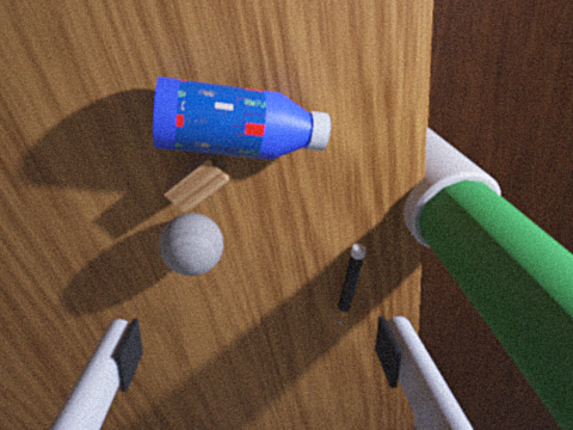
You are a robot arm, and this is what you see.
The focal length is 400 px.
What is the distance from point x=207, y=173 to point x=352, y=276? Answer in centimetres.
20
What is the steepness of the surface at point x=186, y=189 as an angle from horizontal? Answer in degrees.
0
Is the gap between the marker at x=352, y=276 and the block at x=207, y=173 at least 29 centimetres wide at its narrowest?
no
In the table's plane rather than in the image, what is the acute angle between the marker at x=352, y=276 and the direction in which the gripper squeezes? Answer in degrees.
85
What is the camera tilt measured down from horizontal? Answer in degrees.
55
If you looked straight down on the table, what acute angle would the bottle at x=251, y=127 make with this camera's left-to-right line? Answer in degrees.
11
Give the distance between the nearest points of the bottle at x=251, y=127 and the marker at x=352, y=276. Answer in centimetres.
13
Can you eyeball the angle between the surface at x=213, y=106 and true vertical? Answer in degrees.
50
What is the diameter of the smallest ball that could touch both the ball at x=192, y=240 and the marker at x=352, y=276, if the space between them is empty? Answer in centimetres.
14
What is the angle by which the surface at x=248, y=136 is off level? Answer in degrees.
2
